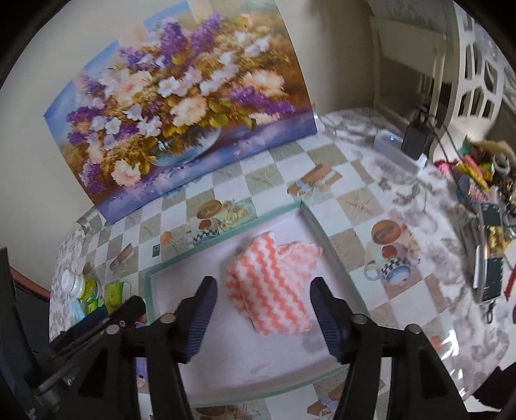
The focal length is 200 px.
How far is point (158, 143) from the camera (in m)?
0.352
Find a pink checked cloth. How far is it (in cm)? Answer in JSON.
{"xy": [266, 280], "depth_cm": 23.1}
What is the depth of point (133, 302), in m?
0.133
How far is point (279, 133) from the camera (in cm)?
39.0
